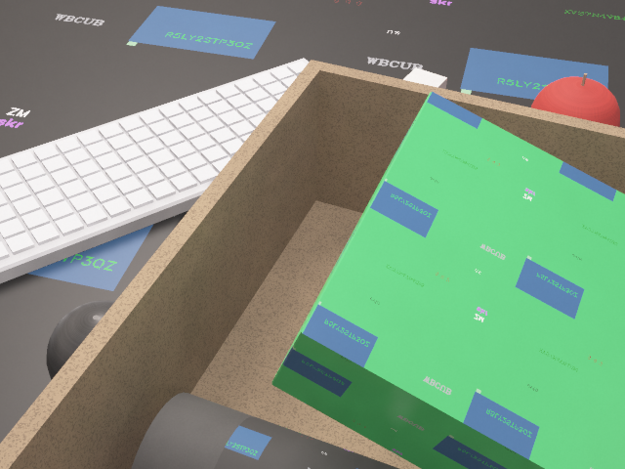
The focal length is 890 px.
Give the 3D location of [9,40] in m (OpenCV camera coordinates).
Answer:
(-0.306, -0.196, 0.890)

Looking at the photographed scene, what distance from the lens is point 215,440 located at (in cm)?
43.7

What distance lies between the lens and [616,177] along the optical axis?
0.587 metres

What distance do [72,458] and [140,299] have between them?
84 millimetres

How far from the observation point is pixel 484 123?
0.452 metres

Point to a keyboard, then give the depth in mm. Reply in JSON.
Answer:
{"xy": [57, 197], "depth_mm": 675}

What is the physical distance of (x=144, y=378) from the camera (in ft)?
1.580

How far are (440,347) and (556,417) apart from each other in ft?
0.182

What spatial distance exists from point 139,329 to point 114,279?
18.2 centimetres

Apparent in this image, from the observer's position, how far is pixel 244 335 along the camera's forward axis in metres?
0.592

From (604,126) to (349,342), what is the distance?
29.2 cm

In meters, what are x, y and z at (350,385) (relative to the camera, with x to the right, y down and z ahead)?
(0.016, 0.064, 0.381)

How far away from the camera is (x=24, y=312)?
608 millimetres

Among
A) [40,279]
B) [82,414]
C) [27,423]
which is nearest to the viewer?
[27,423]

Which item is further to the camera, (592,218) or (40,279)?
(40,279)

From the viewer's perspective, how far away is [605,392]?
1.275 ft

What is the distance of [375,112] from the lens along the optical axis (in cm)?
62.8

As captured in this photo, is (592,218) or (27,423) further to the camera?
(592,218)
